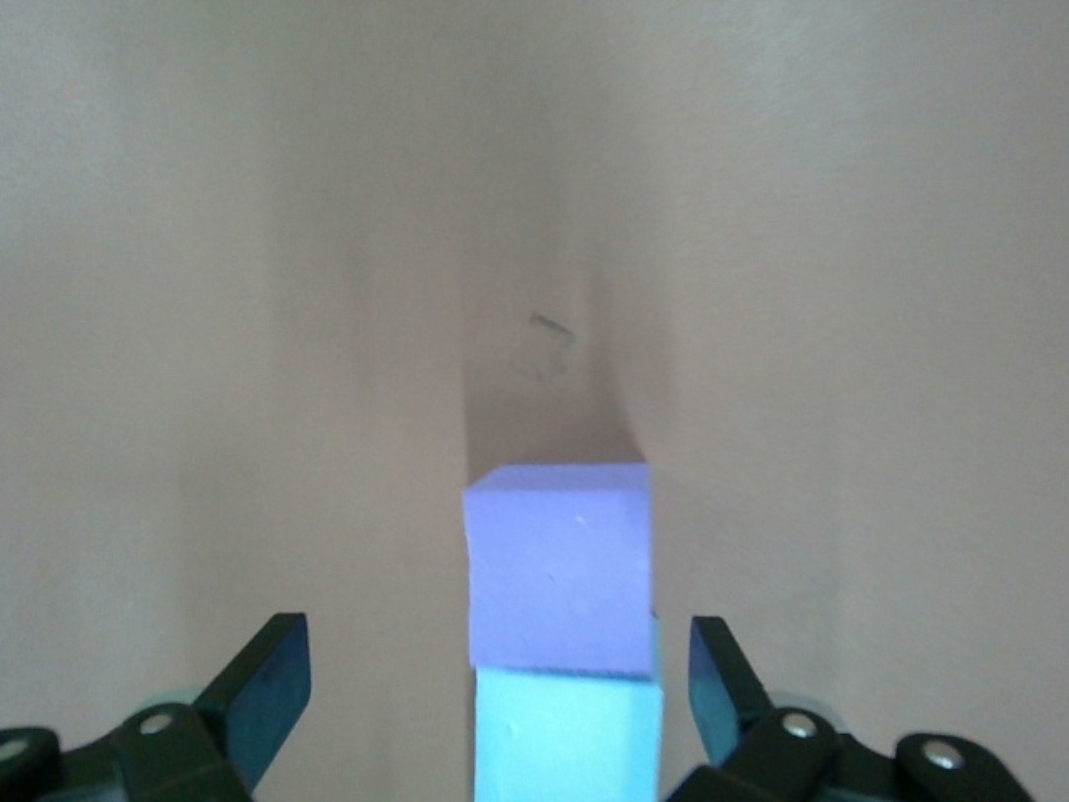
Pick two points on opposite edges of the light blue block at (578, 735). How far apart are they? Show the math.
Physical size ≈ 6.0 cm
Endpoints: (477, 735), (661, 736)
Size in pixels = sqrt((661 - 477)^2 + (736 - 735)^2) = 184 px
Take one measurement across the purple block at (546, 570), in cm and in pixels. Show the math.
Physical size ≈ 5.7 cm
Endpoints: (471, 573), (650, 568)
Size in pixels = sqrt((650 - 471)^2 + (573 - 568)^2) = 179 px
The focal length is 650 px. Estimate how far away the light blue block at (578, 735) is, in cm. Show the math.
Depth = focal length * physical size / size in pixels = 650 * 6.0 / 184 = 21.2 cm
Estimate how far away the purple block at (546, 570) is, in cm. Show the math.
Depth = focal length * physical size / size in pixels = 650 * 5.7 / 179 = 20.7 cm
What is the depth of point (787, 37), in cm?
24.1
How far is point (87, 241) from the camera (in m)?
0.293
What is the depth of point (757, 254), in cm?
24.8
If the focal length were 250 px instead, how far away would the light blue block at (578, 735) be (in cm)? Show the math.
Depth = focal length * physical size / size in pixels = 250 * 6.0 / 184 = 8.2 cm
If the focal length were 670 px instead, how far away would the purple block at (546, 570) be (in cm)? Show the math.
Depth = focal length * physical size / size in pixels = 670 * 5.7 / 179 = 21.3 cm
